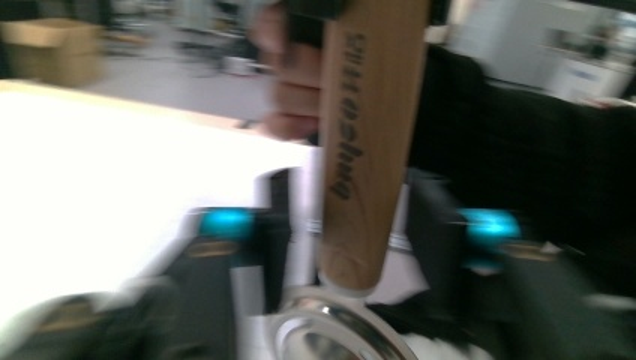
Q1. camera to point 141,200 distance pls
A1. Looks like 34.0 centimeters.

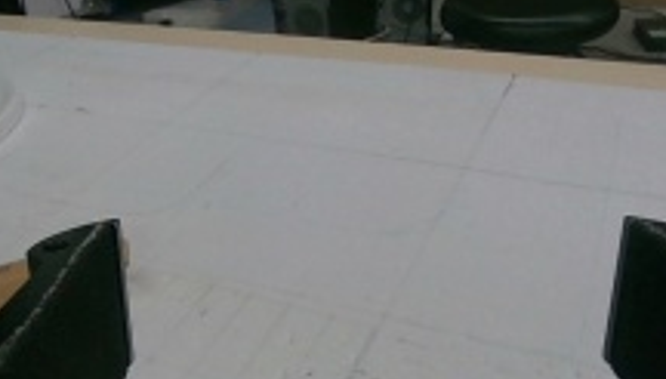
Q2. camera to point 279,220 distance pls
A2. Looks like 33.9 centimeters.

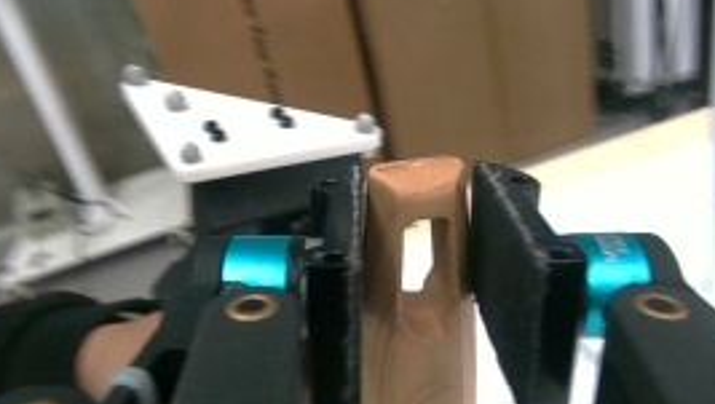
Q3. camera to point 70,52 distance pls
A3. Looks like 203.5 centimeters.

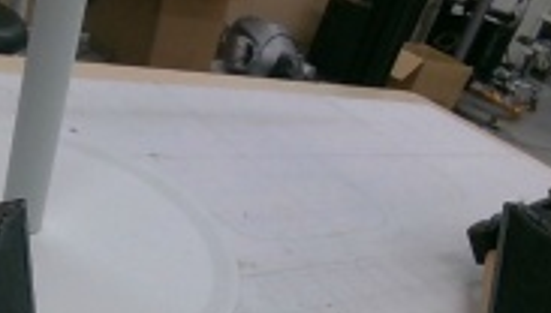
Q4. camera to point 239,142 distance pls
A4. Looks like 50.0 centimeters.

